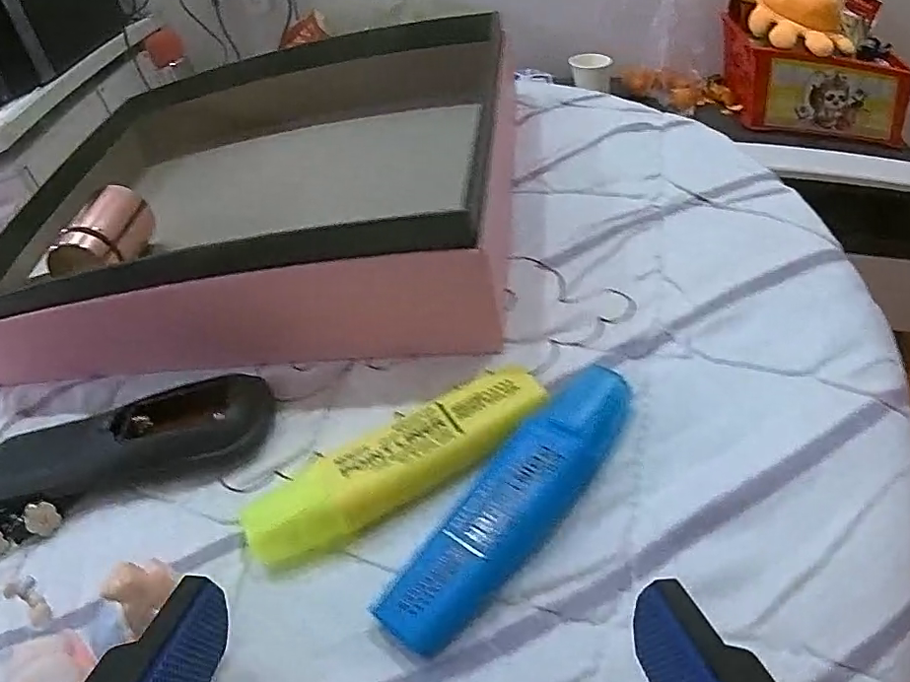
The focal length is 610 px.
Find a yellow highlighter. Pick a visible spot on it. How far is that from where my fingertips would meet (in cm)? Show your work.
Where the fingertips would meet: at (432, 596), depth ~ 12.9 cm
Yellow highlighter: at (375, 475), depth ~ 17.9 cm
Forward = object depth - fingertip depth = 17.9 - 12.9 = 5.0 cm
Right of the fingertips ~ -1.6 cm
Down from the fingertips ~ -2.3 cm
Distance = sqrt(forward**2 + right**2 + down**2) = sqrt(5.0**2 + (-1.6)**2 + (-2.3)**2) = 5.7 cm
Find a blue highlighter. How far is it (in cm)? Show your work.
Pixel: (555, 452)
Edge pixels: (475, 482), (546, 539)
Size in pixels = sqrt((546 - 475)**2 + (539 - 482)**2) = 91 px
Real size ~ 2.5 cm
Depth = focal length * real size / size in pixels = 610 * 2.5 / 91 = 16.8 cm
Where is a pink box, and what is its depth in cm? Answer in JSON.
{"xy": [325, 190], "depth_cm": 30.8}
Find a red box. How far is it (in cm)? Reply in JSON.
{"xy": [807, 93], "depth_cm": 74.2}
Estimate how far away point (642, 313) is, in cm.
21.1
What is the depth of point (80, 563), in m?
0.199
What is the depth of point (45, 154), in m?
0.799
